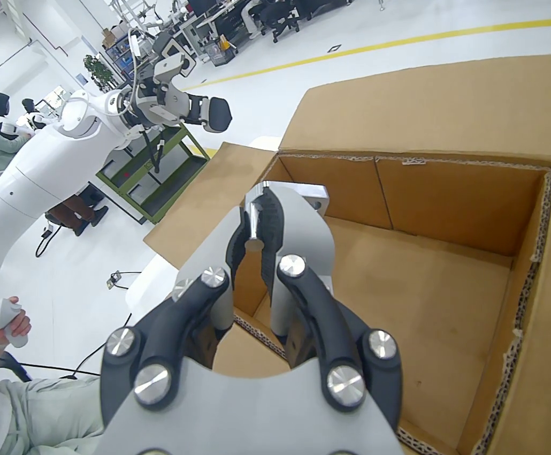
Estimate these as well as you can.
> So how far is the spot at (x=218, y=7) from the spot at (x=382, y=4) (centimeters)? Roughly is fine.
About 265 centimeters.
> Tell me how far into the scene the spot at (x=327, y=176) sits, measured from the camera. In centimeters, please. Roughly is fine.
The spot at (x=327, y=176) sits about 37 centimeters away.
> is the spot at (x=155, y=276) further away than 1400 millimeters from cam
nope
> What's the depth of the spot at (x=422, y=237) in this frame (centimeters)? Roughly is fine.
Roughly 37 centimeters.
